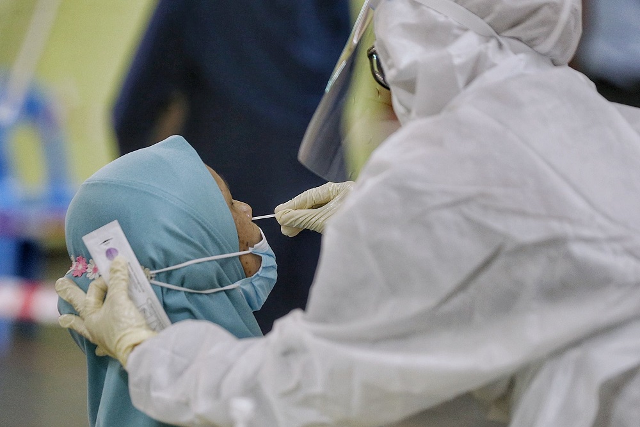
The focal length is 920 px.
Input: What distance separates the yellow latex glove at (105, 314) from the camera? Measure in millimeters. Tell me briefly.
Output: Close to 982 mm.
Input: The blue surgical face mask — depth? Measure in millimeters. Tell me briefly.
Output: Approximately 1139 mm.
